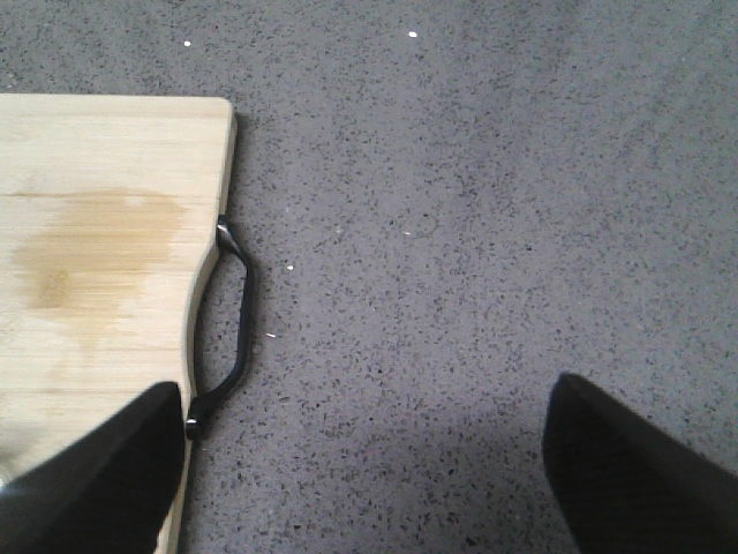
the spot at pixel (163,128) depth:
12.6 in
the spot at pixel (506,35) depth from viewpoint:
15.7 in
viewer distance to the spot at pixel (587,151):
13.7 in
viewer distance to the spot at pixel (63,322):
10.3 in
